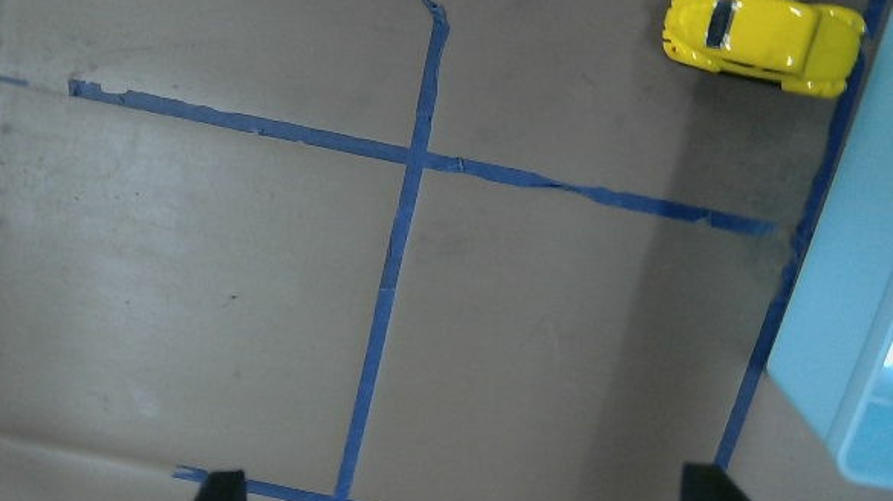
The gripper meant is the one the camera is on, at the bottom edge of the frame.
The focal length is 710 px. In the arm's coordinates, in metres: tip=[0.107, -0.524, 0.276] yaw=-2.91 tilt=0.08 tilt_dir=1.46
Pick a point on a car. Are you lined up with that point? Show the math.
Car: pixel (725, 28)
Spot straight below the gripper: (439, 247)
Error right in the picture ≈ 0.151 m
Error up in the picture ≈ 0.125 m
Picture right, in the arm's axes = (cos(yaw), sin(yaw)) = (cos(-2.91), sin(-2.91)) = (-0.973, -0.230)
Picture up, in the arm's axes = (-sin(yaw), cos(yaw)) = (0.230, -0.973)
Move = error right × picture right + error up × picture up = 0.151 × (-0.973, -0.230) + 0.125 × (0.230, -0.973) = (-0.118, -0.156) m
New position = tip + move = (0.107, -0.524) + (-0.118, -0.156) = (-0.011, -0.680) m
Distance to move = √((-0.118)² + (-0.156)²) = 0.196 m
Lined up (within 0.02 m)? 0.196 ≥ 0.02, so no
